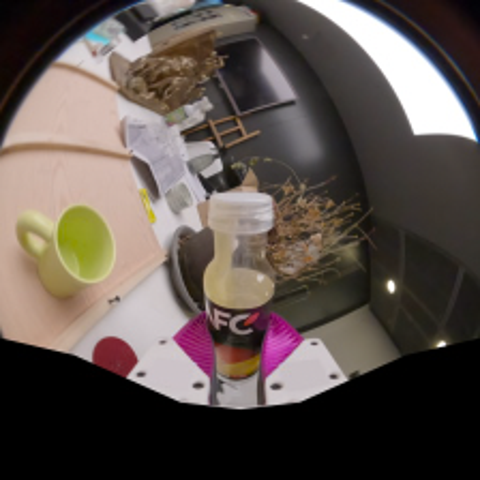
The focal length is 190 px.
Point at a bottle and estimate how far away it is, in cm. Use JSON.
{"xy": [238, 281], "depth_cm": 9.8}
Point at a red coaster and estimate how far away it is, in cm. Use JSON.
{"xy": [112, 354], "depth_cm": 16.9}
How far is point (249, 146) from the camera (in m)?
2.206
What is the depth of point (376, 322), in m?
2.763
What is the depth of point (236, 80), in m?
1.817
